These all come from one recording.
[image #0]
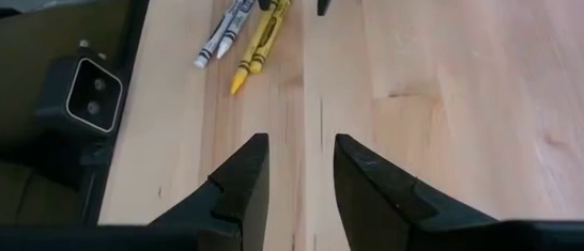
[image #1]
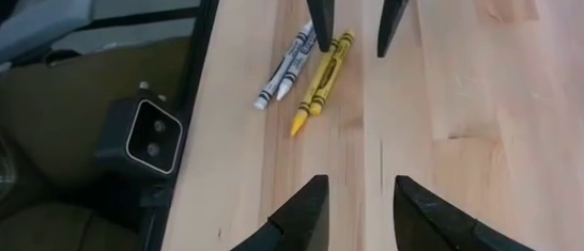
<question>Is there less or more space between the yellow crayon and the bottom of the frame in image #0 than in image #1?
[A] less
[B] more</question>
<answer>[B]</answer>
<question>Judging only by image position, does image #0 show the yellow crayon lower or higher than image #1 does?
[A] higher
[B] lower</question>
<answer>[A]</answer>
